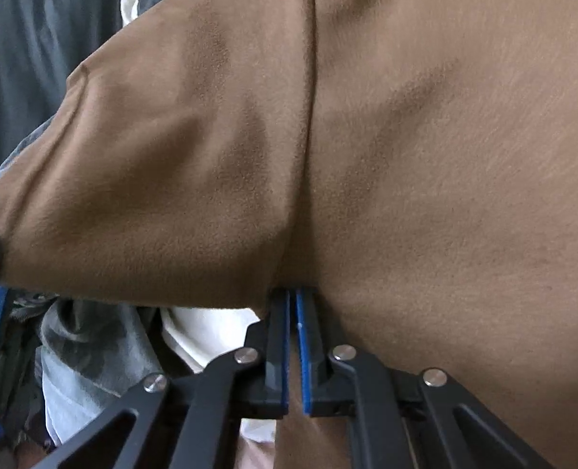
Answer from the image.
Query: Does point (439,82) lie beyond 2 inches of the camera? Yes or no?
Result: yes
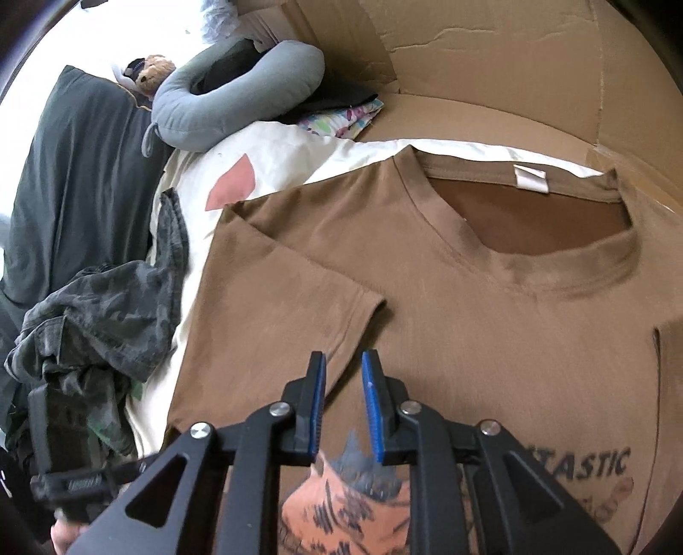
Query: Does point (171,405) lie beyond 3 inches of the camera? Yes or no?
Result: yes
